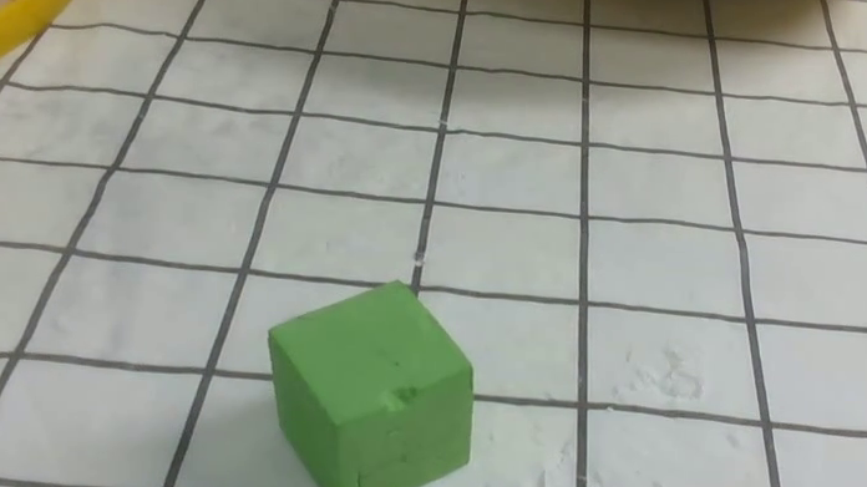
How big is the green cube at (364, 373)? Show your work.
Real span ~ 4.6 cm
Opposite edges: (332, 305), (418, 486)
Span in pixels = sqrt((418 - 332)**2 + (486 - 305)**2) = 200 px
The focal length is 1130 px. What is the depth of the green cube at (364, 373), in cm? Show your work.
Distance from the camera = focal length * real span / span in pixels = 1130 * 4.6 / 200 = 26.0 cm
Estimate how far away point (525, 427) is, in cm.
28.1
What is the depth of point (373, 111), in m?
0.379
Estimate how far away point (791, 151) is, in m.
0.378
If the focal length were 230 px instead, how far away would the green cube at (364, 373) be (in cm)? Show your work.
Distance from the camera = focal length * real span / span in pixels = 230 * 4.6 / 200 = 5.3 cm
